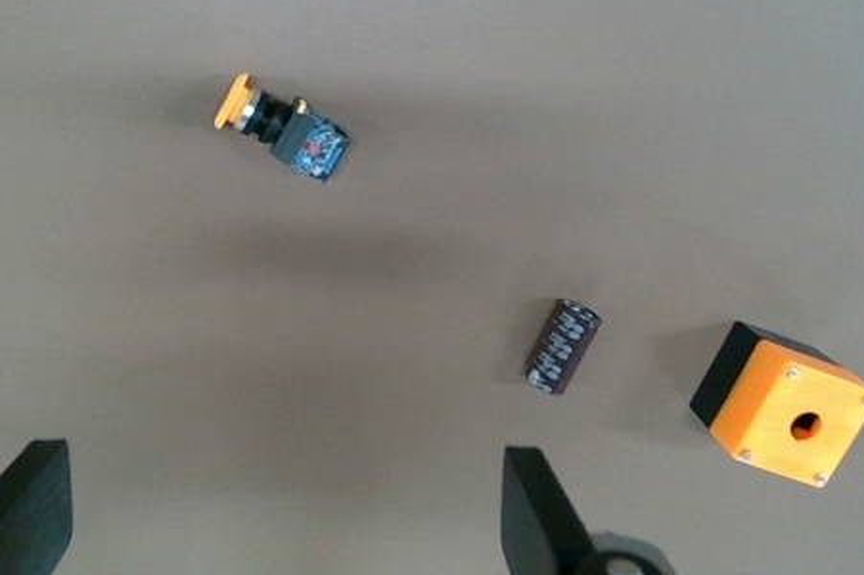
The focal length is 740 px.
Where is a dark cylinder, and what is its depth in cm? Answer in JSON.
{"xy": [560, 344], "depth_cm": 50.8}
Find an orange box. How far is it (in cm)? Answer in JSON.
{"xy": [784, 405], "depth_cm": 48.2}
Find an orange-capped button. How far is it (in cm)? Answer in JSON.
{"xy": [284, 129], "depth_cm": 45.9}
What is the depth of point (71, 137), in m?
0.482
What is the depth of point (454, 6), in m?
0.467
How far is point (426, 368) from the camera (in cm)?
53.5
